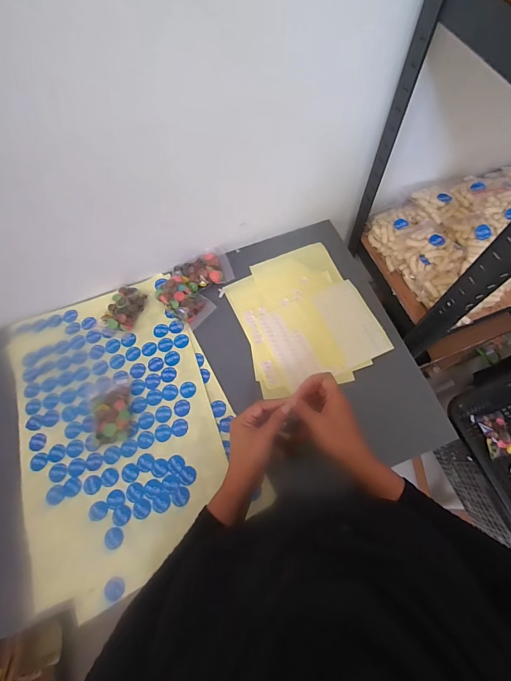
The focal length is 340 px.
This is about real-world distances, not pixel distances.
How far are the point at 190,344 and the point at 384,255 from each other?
437 mm

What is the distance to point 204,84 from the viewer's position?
1.623 ft

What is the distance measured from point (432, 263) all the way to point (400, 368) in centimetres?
21.0

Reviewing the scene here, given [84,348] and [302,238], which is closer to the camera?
[84,348]

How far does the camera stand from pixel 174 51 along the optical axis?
1.480ft

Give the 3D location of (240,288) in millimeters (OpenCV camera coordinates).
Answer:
(-28, -105, 661)

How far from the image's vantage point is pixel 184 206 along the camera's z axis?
61.9 cm

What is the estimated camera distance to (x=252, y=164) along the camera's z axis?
594 millimetres

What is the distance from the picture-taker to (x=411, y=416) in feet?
1.845

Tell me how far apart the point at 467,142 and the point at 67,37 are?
735 mm

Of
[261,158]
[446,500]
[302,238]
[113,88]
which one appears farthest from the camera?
[446,500]

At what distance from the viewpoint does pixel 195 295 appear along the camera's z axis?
2.113 ft

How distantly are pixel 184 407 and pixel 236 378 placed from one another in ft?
0.327

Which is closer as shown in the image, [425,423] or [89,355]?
[425,423]

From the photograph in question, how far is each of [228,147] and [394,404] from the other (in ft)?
1.729

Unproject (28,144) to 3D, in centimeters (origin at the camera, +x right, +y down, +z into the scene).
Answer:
(-27.3, -23.7, 40.3)

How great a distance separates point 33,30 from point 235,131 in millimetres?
290

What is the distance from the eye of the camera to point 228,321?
25.04 inches

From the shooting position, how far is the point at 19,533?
550 millimetres

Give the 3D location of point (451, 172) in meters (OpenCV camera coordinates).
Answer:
(0.443, -0.382, 0.732)

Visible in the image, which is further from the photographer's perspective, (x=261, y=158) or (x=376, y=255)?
(x=376, y=255)

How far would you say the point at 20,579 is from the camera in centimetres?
52.0

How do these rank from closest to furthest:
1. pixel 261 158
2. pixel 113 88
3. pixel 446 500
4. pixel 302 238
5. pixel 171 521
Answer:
pixel 113 88 → pixel 171 521 → pixel 261 158 → pixel 302 238 → pixel 446 500
